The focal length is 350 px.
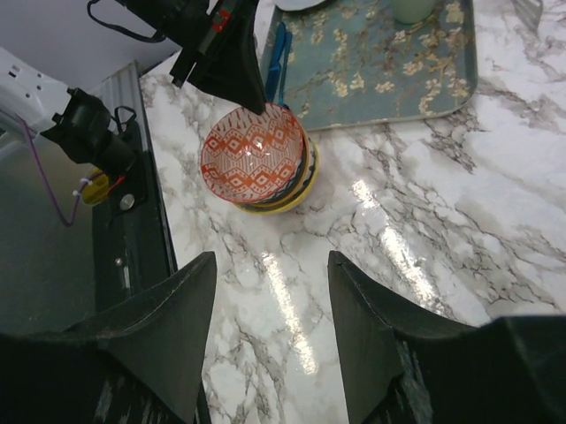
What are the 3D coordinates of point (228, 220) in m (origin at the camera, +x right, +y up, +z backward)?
(-0.078, -0.009, -0.476)

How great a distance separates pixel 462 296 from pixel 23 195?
801 mm

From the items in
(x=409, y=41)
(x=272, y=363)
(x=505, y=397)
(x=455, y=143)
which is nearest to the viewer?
(x=505, y=397)

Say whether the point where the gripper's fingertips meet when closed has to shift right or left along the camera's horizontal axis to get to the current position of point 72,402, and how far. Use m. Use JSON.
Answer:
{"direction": "left", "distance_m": 0.028}

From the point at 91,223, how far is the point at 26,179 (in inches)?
10.71

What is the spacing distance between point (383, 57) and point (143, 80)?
0.49 metres

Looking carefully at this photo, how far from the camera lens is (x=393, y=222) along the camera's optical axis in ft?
1.27

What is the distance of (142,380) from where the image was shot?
0.07 metres

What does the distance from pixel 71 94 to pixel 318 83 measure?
1.162ft

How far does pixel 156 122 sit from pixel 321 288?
44.8 centimetres

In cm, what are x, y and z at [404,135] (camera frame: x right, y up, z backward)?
(14.8, 9.7, -42.9)

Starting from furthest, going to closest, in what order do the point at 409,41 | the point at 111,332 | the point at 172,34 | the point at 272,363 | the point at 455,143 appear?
1. the point at 409,41
2. the point at 455,143
3. the point at 272,363
4. the point at 172,34
5. the point at 111,332

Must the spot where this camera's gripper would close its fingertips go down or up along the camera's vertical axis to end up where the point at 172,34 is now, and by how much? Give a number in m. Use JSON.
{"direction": "up", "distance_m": 0.175}

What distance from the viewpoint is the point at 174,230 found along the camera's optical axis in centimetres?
50.6

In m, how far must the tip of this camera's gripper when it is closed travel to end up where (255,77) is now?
0.25

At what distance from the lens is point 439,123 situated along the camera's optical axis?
41.8cm

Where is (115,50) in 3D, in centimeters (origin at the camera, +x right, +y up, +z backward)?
(-36.1, 34.7, -73.0)

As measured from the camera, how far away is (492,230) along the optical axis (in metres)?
0.35

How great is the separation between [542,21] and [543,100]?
0.401 feet

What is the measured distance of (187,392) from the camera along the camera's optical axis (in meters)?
0.10

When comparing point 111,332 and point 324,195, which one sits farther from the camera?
point 324,195

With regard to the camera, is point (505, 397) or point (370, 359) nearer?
point (505, 397)

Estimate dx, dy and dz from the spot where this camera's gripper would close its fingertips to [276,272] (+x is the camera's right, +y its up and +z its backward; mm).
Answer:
(-5, -51, -268)

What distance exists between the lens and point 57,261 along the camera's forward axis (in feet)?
1.87

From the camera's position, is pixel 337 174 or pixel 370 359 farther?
pixel 337 174

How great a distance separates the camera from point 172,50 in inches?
30.02

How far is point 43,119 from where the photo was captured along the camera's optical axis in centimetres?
46.1
